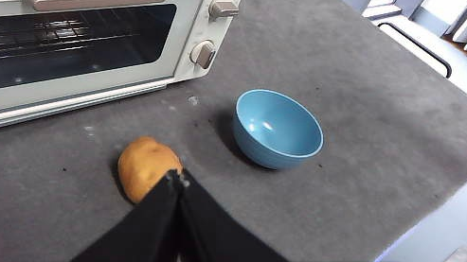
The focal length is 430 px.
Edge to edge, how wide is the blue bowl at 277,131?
about 0.113 m
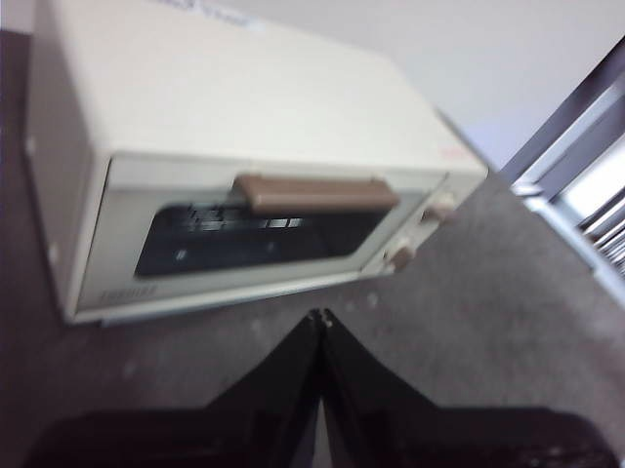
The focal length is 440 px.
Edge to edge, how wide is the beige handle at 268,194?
about 0.024 m
